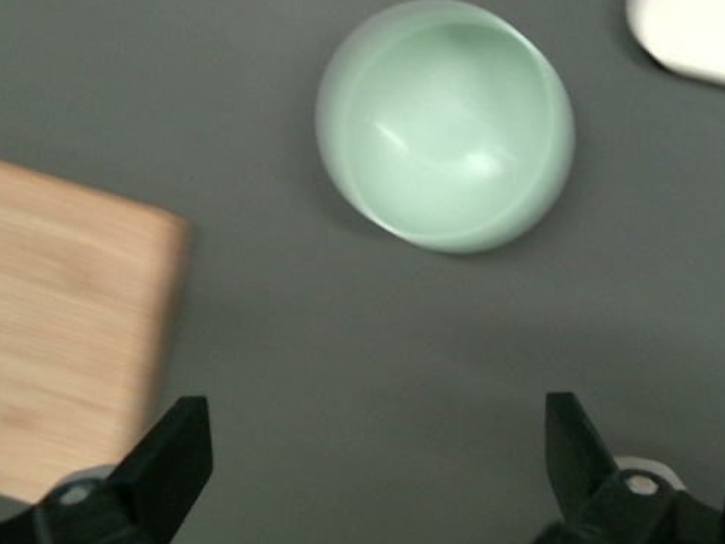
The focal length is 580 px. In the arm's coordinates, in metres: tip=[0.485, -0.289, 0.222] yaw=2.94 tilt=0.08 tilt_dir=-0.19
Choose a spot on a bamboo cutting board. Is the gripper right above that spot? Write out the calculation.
Bamboo cutting board: pixel (57, 271)
Where the gripper would land: (428, 274)
Error right in the picture ≈ -0.260 m
Error up in the picture ≈ 0.006 m
Picture right, in the arm's axes = (cos(yaw), sin(yaw)) = (cos(2.94), sin(2.94)) = (-0.980, 0.200)
Picture up, in the arm's axes = (-sin(yaw), cos(yaw)) = (-0.200, -0.980)
Move = error right * picture right + error up * picture up = -0.260 * (-0.980, 0.200) + 0.006 * (-0.200, -0.980) = (0.254, -0.058) m
Goal = tip + move = (0.485, -0.289) + (0.254, -0.058) = (0.739, -0.347) m
Length of the move = sqrt(0.254^2 + (-0.058)^2) = 0.261 m
Lined up (within 0.02 m)? 0.261 >= 0.02, so no
